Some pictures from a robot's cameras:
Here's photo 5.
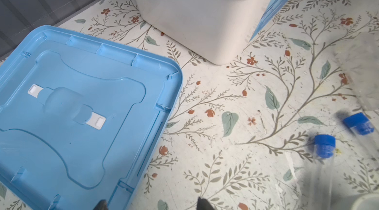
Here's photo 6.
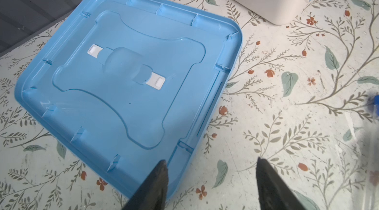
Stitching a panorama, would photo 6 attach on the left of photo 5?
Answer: Yes.
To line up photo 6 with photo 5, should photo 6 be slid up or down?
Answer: Down.
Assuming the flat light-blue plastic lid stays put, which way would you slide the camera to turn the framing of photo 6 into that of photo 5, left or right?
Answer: Right.
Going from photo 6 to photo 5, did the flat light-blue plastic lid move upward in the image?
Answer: No.
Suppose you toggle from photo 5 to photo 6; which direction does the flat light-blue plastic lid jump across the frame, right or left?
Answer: Right.
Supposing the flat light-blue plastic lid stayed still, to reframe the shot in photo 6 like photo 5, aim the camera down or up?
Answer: Up.
